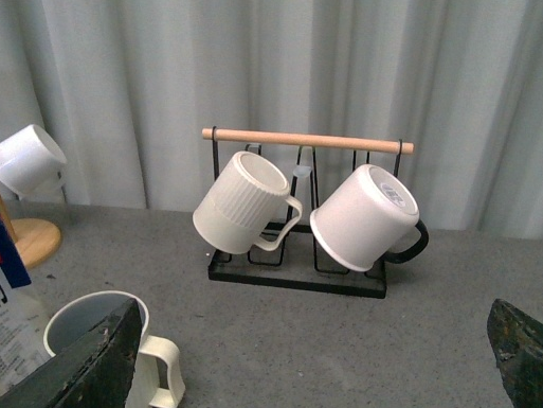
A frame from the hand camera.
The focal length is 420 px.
farthest of pixel x=157, y=264 and pixel x=414, y=224	Pixel x=157, y=264.
pixel x=69, y=364 camera range	2.9 in.
camera-to-wooden bar located at x=308, y=140 distance	19.6 in.
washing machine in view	NO.
